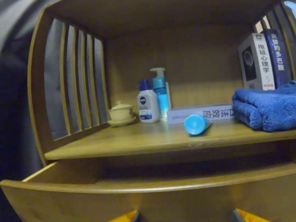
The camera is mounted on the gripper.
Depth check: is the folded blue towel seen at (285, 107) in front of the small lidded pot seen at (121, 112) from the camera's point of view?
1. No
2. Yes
2. Yes

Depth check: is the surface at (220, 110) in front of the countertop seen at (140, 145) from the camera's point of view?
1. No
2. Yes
1. No

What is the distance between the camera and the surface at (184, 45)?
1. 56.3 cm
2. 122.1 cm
1. 56.3 cm

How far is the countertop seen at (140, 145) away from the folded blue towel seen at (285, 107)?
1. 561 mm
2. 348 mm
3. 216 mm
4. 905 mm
3. 216 mm

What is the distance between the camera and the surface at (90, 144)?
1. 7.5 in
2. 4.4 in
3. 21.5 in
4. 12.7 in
4. 12.7 in

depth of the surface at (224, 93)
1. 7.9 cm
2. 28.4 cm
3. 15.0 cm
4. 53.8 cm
4. 53.8 cm

